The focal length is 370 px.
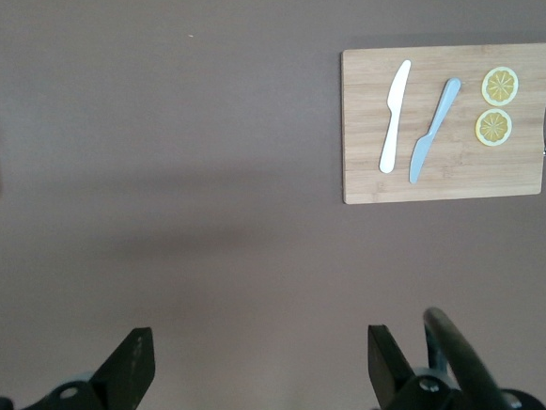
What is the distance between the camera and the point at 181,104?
22.31 inches

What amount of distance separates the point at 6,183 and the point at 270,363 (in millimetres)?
531

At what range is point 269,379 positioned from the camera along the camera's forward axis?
66.0 centimetres

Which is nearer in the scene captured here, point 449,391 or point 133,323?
point 449,391

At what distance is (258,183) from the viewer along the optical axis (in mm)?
592

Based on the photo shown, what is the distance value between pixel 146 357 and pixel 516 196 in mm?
652

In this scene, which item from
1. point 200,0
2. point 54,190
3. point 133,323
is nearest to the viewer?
point 200,0

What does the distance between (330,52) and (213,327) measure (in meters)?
0.496

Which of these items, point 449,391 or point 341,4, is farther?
point 341,4

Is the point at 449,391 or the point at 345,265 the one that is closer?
the point at 449,391

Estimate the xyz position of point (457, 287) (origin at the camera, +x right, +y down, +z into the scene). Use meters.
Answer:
(0.325, 0.145, 0.630)

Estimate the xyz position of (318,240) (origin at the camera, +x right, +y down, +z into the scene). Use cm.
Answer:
(7.6, 5.9, 61.1)

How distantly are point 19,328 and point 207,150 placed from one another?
0.448m

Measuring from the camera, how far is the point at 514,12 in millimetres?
543

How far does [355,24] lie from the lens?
545 millimetres

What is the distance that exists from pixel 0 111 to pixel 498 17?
0.784 metres

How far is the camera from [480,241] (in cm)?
61.4

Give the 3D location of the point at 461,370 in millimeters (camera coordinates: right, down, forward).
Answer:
(50, 44, 95)

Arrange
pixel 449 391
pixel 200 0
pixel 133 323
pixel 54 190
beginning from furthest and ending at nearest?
pixel 133 323 > pixel 54 190 > pixel 200 0 > pixel 449 391

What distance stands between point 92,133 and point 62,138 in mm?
48

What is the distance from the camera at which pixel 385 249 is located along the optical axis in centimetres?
61.5

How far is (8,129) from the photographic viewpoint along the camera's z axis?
0.571m

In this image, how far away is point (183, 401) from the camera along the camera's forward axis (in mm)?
666
